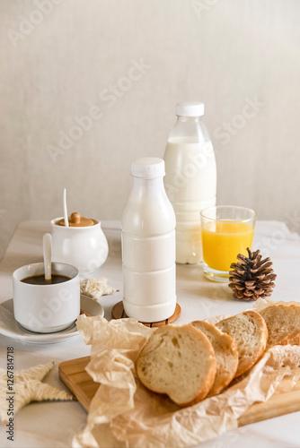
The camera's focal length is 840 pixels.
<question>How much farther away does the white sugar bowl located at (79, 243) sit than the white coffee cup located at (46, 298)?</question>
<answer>200mm</answer>
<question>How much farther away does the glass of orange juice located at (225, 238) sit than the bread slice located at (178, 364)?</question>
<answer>264mm</answer>
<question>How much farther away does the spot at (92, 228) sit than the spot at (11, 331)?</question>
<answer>185mm</answer>
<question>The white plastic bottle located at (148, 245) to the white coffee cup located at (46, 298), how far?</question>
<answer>129mm</answer>
